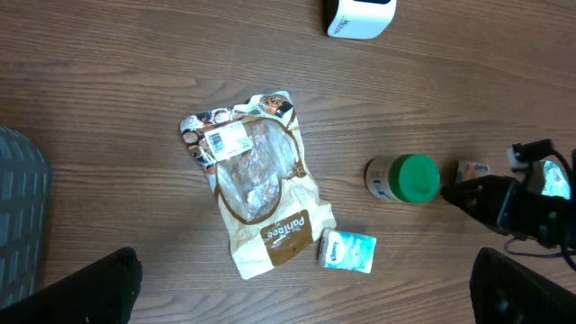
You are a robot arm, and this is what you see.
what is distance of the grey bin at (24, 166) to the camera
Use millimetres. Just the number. 253
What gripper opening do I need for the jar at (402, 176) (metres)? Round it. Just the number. 0.06
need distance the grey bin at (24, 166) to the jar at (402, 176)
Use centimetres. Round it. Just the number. 40
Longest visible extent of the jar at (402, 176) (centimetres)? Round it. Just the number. 10
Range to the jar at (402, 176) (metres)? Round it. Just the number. 0.37
